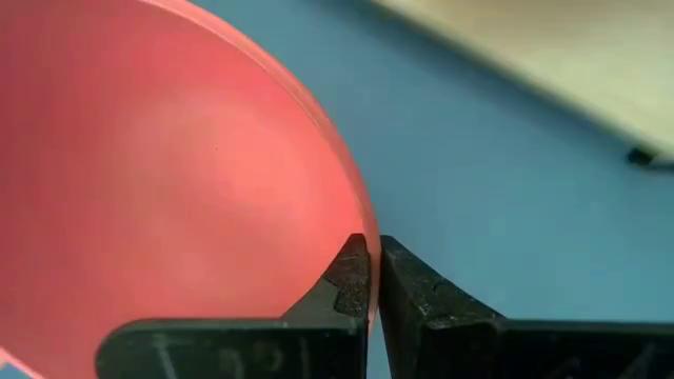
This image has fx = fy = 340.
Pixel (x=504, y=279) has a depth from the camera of 20.0 cm.
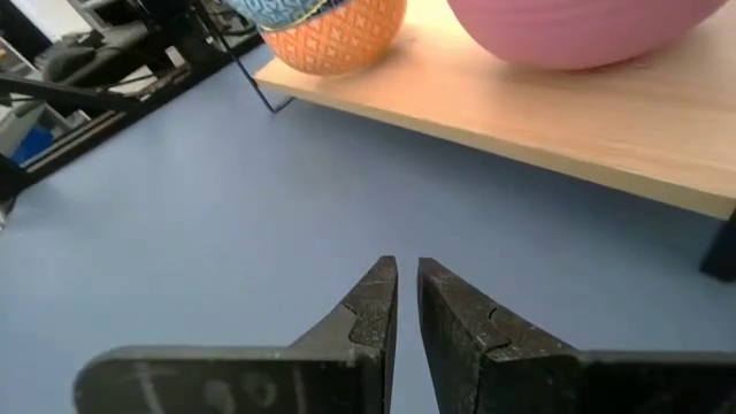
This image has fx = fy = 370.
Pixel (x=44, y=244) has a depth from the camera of 40.2 cm.
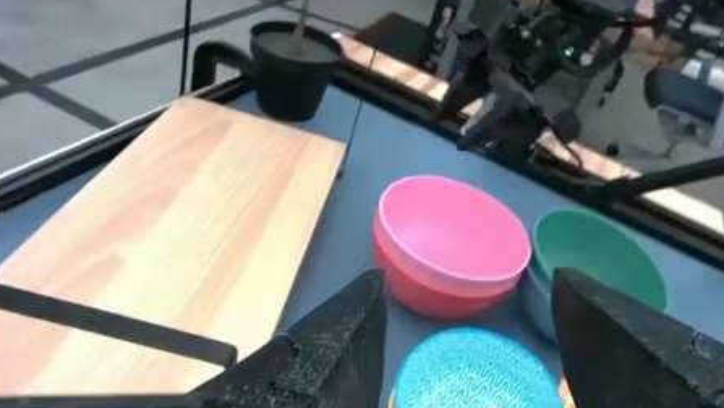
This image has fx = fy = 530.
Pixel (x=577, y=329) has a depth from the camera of 8.9 cm.
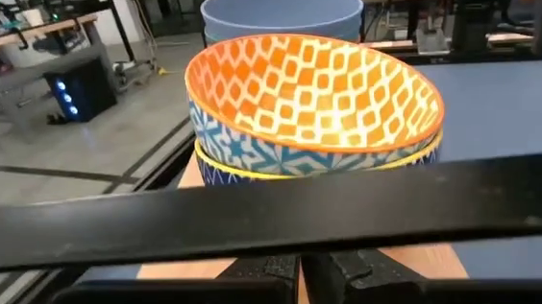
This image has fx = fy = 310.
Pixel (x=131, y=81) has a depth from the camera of 319.8 cm.
